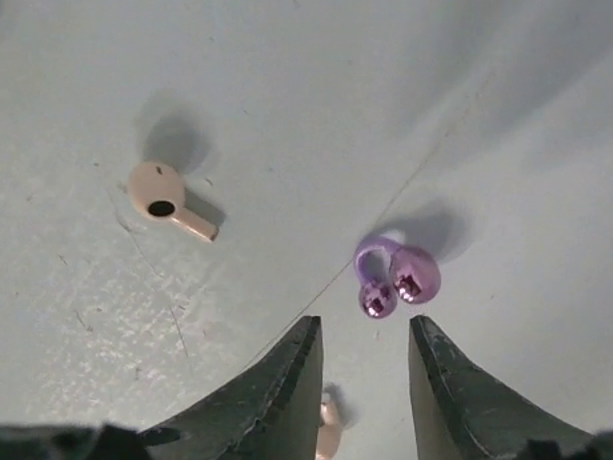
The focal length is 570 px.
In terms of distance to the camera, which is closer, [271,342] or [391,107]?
[391,107]

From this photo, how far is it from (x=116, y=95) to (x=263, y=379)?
10.0 centimetres

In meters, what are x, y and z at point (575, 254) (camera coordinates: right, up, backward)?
(0.087, -0.008, -0.178)

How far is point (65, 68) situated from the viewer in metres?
0.161

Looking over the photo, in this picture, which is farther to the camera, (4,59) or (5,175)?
(5,175)

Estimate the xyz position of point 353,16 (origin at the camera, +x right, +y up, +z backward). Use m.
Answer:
(0.012, 0.053, -0.145)

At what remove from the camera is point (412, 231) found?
0.179m

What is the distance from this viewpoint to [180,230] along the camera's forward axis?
0.187m

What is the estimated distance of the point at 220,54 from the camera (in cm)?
15.4

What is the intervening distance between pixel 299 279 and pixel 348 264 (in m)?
0.018

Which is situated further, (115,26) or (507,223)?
(507,223)

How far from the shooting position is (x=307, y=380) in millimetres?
105

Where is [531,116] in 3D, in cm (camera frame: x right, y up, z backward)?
(6.2, 3.1, -15.4)

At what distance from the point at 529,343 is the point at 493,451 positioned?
15.4 centimetres

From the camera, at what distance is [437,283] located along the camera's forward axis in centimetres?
18.6

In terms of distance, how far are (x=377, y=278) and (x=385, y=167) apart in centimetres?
4.0

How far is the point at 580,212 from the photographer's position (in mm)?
169

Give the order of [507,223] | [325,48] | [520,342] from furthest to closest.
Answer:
[520,342] > [507,223] > [325,48]

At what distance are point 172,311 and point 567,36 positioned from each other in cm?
15.2

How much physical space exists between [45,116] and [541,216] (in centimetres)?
14.7

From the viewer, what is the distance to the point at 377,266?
0.612ft

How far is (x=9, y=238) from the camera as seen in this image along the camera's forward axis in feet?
0.640

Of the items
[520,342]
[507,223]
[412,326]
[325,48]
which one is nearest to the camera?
[412,326]
